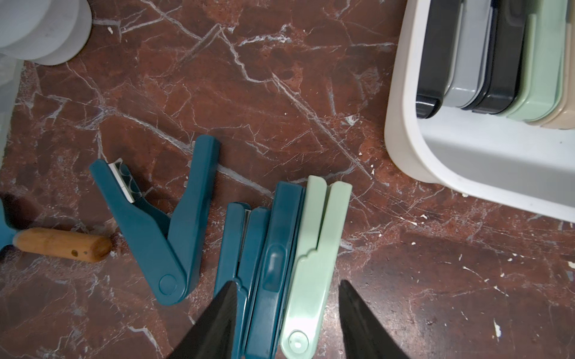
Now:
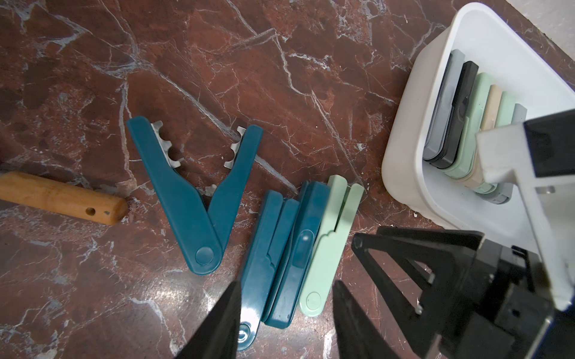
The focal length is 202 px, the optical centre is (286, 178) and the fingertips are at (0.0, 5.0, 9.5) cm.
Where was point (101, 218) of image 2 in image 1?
[83, 258]
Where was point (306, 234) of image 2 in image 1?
[275, 250]
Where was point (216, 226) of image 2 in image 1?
[177, 252]
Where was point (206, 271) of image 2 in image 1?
[172, 301]
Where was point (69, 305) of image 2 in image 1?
[86, 333]
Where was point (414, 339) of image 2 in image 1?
out of view
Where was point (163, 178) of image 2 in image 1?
[123, 213]
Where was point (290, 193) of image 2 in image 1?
[266, 200]
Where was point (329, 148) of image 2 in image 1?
[306, 135]
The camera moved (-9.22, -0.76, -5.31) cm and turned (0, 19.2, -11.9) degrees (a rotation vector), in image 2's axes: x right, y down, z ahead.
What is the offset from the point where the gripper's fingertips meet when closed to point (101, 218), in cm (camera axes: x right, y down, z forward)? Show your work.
In image 1: (83, 258)
Lens distortion: small
Without the rotation = (83, 258) rotated by (0, -19.2, 11.9) degrees = (-161, 228)
Parallax in x = -161 − 101 = -262 px
Pixels from centre = -161 − 286 = -447 px
Depth = (focal length × move right − pixels from centre × move ahead) / parallax = (202 × (-9.22) − (-447) × (-5.31)) / (-262) = (-1862.44 − 2373.57) / (-262) = -4236.01 / (-262) = 16.2 cm
Right of the camera ≈ -14.9 cm
Down from the camera ≈ 3.0 cm
Offset = (right, down, depth) − fingertips = (-14.9, 3.0, 16.2) − (0.0, 5.0, 9.5) = (-14.9, -2.0, 6.7) cm
Between the fingers? no
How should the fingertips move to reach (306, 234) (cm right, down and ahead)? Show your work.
In image 1: (275, 250)
Lens distortion: small
Without the rotation = (275, 250) rotated by (0, -19.2, 11.9) degrees = (187, 245)
Parallax in x = 187 − 306 = -119 px
Pixels from centre = 187 − 286 = -99 px
Depth = (focal length × move right − pixels from centre × move ahead) / parallax = (202 × (-9.22) − (-99) × (-5.31)) / (-119) = (-1862.44 − 525.69) / (-119) = -2388.13 / (-119) = 20.1 cm
Right of the camera ≈ 2.0 cm
Down from the camera ≈ 5.3 cm
Offset = (right, down, depth) − fingertips = (2.0, 5.3, 20.1) − (0.0, 5.0, 9.5) = (2.0, 0.3, 10.6) cm
Between the fingers? no
